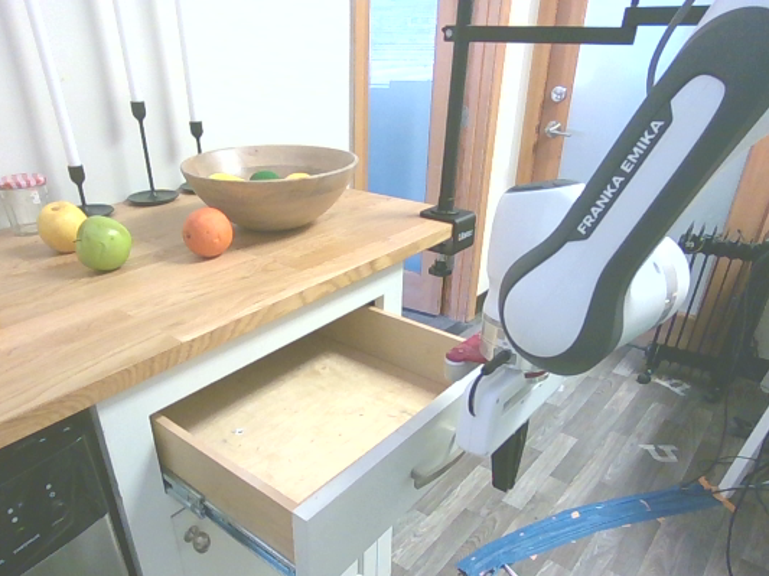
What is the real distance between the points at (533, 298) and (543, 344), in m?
0.036
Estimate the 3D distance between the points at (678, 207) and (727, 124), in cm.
5.1
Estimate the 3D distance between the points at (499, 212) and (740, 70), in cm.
22.4
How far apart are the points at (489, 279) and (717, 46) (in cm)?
26.2
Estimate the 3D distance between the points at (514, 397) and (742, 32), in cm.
35.1
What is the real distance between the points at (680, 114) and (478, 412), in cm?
29.3
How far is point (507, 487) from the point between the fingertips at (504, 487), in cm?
1.4
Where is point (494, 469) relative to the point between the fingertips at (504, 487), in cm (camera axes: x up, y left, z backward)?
2.3, 1.6, 1.3
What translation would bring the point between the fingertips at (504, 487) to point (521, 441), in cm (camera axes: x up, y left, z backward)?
5.9, -1.2, 2.7
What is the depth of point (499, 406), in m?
0.551
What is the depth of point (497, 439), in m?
0.566
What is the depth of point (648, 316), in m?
0.438
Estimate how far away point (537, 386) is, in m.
0.614
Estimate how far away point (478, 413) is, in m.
0.540
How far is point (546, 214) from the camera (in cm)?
50.0
